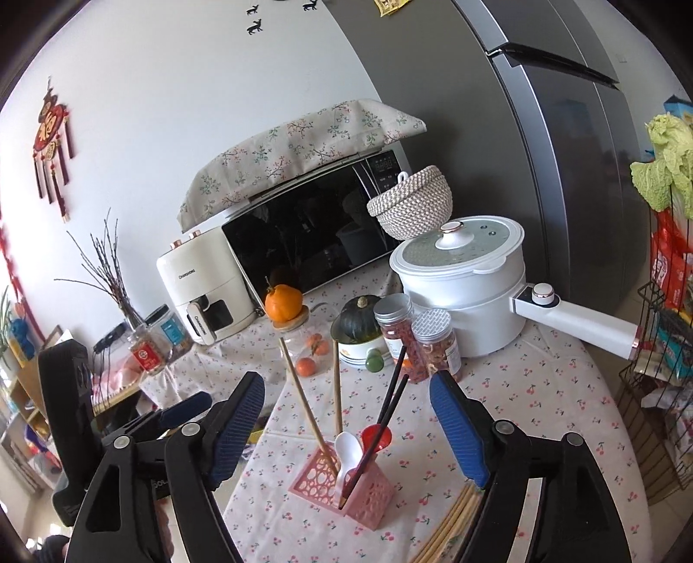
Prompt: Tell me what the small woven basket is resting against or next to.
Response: The woven basket is next to the microwave, just above the white cooker.

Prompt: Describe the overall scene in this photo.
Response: A table with a floral cloth stands in a home kitchen or dining area, holding a pink utensil basket, jars, pumpkins and a white electric cooker. Behind it are a cloth-covered microwave, a cream-coloured appliance and a tall grey fridge. Black gripper jaws with blue pads reach in from the bottom of the view.

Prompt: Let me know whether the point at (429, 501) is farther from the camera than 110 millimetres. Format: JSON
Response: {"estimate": true}

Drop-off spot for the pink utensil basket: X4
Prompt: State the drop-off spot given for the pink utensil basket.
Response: X4

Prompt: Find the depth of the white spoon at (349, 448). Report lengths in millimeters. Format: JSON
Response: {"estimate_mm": 236}

